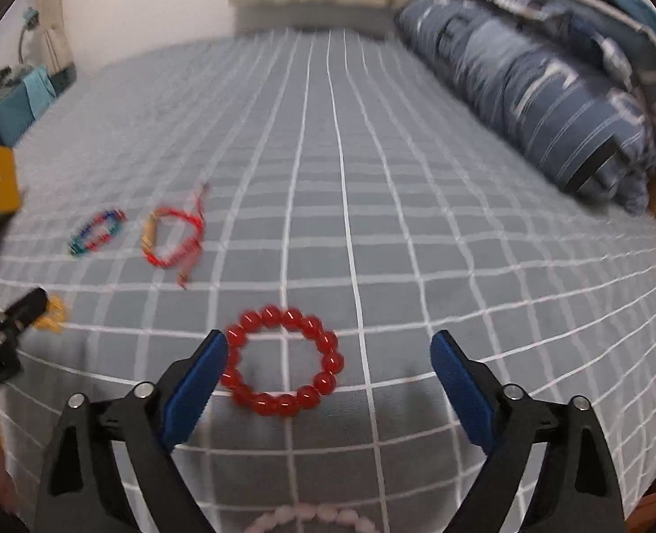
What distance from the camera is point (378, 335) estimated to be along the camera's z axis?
174 millimetres

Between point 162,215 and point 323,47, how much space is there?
742 millimetres

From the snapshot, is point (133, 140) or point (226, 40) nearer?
point (133, 140)

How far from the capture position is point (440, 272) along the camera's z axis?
0.672 ft

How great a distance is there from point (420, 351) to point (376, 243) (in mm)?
93

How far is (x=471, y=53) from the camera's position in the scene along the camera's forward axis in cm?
39.1

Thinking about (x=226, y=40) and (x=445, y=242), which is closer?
(x=445, y=242)

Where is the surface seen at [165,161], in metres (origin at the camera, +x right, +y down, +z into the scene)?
(-0.213, -0.135, 0.293)

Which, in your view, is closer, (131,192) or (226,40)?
(131,192)

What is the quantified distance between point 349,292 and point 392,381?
0.068m

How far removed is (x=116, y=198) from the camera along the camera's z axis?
0.246 meters

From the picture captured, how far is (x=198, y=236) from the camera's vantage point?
209 millimetres

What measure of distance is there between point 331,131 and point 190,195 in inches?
8.36

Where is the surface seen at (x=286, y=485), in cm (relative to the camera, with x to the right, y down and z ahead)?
(-2.4, 12.3, 11.7)

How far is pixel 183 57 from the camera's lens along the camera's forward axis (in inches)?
24.04

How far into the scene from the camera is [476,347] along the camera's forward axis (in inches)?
6.65

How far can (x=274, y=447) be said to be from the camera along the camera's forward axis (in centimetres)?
13.0
